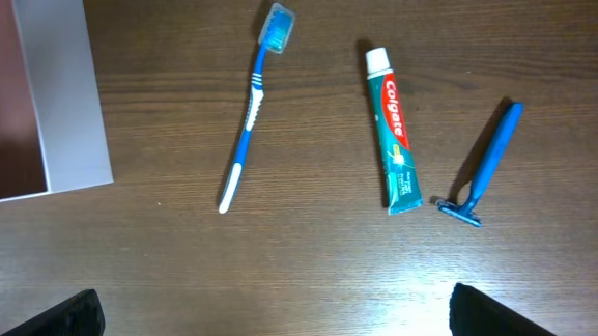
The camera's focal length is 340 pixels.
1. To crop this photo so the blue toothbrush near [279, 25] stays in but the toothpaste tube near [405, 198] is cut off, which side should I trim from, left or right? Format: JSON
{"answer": "right"}
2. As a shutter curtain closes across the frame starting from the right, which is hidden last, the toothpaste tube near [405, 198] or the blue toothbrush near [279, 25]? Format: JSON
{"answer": "the blue toothbrush"}
